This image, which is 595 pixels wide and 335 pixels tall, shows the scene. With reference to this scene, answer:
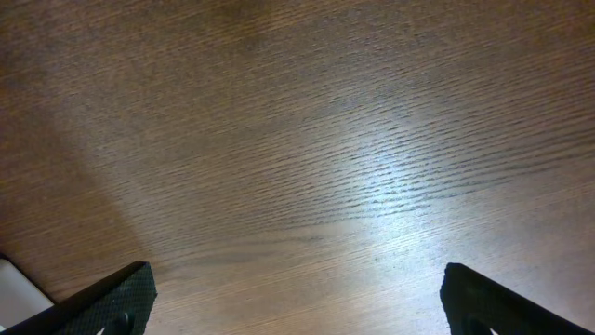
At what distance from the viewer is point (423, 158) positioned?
0.18 metres

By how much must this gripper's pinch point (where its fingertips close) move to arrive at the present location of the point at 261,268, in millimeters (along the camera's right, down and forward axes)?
(-23, 37, 119)

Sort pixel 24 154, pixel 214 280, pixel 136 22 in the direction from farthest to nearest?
pixel 214 280 > pixel 24 154 > pixel 136 22

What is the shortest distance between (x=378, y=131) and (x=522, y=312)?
11.9cm

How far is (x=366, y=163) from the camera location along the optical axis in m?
0.18

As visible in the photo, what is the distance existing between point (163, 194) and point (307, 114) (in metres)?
0.09

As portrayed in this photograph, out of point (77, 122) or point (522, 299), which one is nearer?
point (522, 299)

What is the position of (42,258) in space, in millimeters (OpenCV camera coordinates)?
(-156, 57, 185)

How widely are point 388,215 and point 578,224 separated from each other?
0.537ft

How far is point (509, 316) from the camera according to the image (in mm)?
66

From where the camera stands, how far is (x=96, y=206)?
0.563 ft

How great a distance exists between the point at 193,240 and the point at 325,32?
146mm

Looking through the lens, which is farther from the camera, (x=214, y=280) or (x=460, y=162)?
(x=214, y=280)

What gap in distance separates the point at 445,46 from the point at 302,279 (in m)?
0.18

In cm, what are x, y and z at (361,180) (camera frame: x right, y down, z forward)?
(4.1, 0.9, 18.7)

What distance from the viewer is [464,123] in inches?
6.92

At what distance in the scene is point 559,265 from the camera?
0.26m

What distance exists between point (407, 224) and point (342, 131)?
0.09 m

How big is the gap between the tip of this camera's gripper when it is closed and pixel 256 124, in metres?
0.09

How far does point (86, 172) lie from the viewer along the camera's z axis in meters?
0.16

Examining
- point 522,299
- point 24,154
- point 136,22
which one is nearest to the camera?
point 522,299

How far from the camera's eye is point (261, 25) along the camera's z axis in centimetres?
13.7

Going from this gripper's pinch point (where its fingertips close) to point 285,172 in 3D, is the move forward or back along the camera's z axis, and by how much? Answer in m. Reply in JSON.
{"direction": "forward", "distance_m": 0.082}

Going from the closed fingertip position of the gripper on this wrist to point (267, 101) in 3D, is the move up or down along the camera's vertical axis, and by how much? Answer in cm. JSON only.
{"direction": "up", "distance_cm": 6.8}

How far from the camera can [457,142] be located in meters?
0.18

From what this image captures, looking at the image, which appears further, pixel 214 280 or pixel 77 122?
pixel 214 280

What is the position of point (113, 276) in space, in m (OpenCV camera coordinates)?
(-0.048, 0.029, 0.079)
